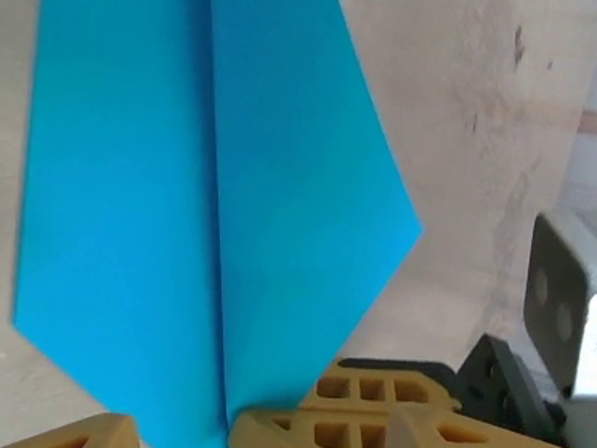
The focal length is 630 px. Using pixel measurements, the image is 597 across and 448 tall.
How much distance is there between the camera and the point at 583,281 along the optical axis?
0.159 metres

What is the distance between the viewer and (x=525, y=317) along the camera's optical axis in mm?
202

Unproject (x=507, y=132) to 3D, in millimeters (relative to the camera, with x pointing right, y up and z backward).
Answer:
(137, 60, -419)

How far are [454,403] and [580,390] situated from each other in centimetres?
4.1

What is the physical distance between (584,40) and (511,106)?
0.724 feet

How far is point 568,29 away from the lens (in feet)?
1.654

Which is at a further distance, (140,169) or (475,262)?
(475,262)

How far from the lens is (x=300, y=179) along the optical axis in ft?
0.477

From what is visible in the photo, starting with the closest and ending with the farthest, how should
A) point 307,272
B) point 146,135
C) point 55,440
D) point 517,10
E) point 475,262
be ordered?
point 55,440
point 146,135
point 307,272
point 517,10
point 475,262

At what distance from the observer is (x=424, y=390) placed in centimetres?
19.9

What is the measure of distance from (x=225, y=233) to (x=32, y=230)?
2.12 inches

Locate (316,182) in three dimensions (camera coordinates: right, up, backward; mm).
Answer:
(4, 10, -145)

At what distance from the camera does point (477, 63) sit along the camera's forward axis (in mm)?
326

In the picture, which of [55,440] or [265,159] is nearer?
[55,440]

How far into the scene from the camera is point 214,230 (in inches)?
6.55

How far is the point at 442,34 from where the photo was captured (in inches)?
10.78

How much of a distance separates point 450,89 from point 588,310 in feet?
0.546

